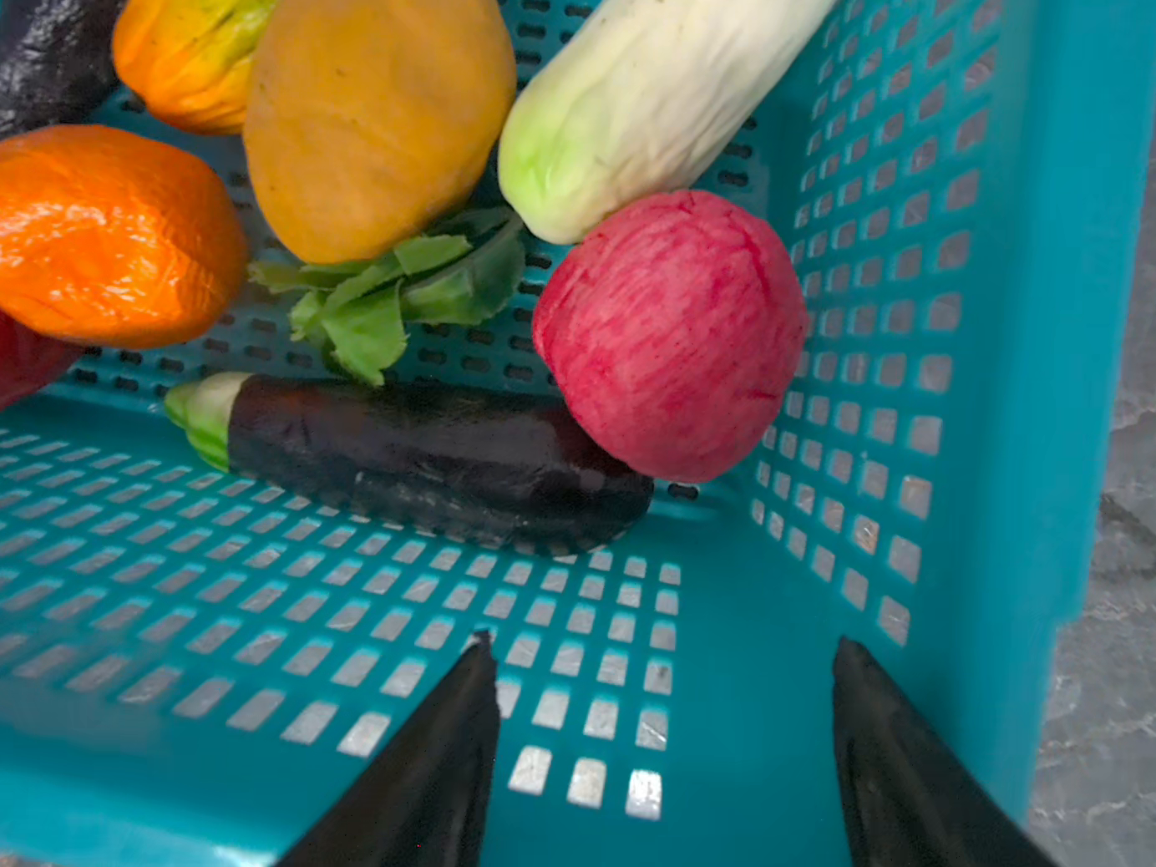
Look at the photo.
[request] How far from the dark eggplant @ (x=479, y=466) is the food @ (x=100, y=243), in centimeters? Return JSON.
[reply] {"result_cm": 10.9}
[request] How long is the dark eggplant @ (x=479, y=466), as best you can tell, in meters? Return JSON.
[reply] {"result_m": 0.133}
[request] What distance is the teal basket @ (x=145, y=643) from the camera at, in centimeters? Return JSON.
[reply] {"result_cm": 11.0}
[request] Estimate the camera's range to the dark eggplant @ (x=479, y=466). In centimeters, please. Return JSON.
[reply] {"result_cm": 15.1}
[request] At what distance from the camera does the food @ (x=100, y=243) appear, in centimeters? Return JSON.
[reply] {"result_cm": 14.4}
